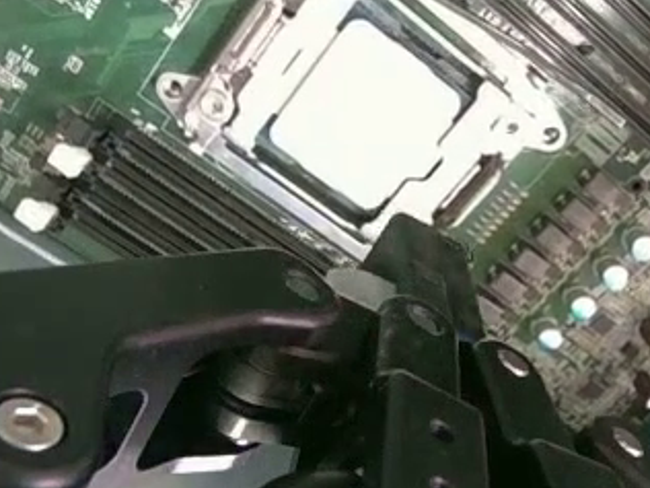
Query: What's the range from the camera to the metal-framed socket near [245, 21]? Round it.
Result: 23 centimeters
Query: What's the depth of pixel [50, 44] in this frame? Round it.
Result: 24 centimeters
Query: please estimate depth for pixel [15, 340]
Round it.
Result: 8 centimeters
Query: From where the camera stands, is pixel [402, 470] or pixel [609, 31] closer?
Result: pixel [402, 470]
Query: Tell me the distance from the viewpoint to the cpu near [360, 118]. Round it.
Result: 23 centimeters
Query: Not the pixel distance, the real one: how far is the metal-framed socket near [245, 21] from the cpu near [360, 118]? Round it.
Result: 4 centimeters
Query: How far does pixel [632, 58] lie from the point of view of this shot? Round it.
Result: 23 centimeters
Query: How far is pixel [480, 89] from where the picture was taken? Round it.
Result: 23 centimeters
